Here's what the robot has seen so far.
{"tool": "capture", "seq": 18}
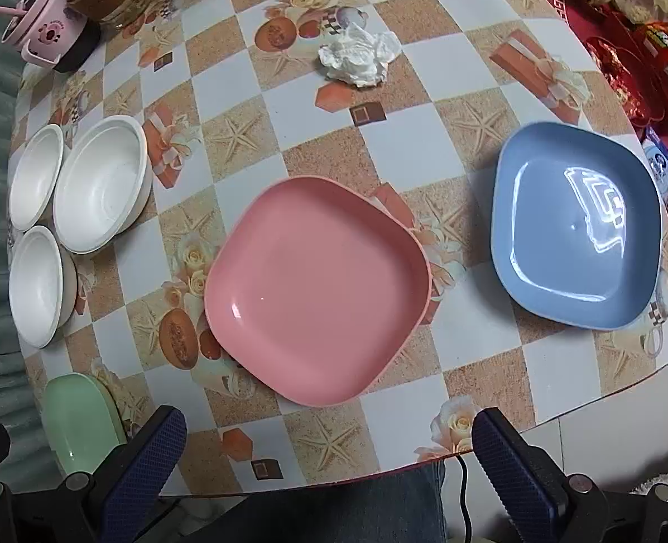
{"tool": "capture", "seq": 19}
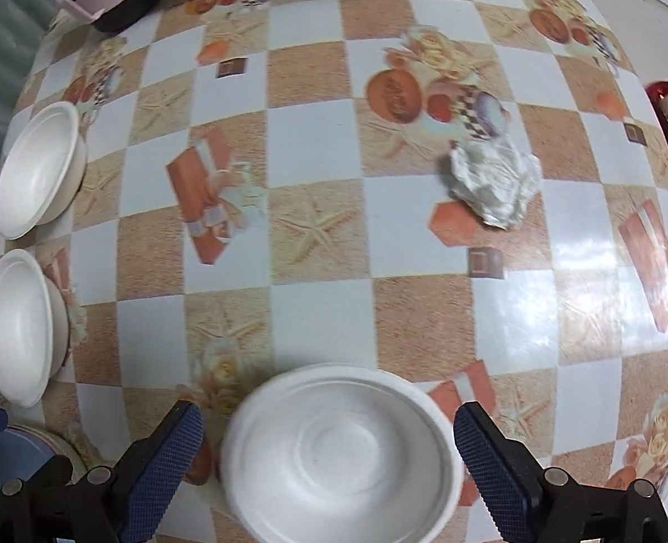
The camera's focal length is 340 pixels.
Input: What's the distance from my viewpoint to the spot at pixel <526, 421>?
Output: 0.161 metres.
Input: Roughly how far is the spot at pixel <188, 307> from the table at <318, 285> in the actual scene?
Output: 0.077 metres.
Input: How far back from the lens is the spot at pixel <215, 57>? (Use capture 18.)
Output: 0.230 metres.
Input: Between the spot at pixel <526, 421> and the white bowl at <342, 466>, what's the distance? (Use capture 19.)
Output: 0.108 metres.
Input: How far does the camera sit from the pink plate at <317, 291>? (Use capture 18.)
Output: 0.201 metres.
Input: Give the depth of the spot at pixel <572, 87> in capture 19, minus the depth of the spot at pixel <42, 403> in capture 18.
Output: -0.059 metres.
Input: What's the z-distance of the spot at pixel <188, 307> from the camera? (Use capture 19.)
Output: 0.187 metres.
